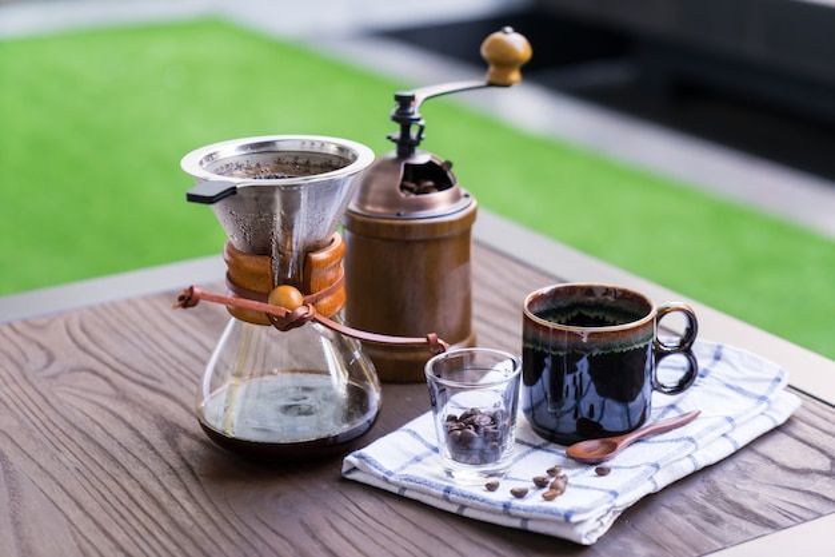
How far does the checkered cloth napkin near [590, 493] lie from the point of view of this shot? 1.149m
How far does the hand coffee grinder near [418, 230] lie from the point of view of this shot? 1.301m
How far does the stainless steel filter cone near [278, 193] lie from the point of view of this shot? 1.152m
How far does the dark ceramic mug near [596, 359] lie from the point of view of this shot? 1.199m
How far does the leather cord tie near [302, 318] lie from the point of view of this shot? 1.187m
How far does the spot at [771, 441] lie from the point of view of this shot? 1.241m
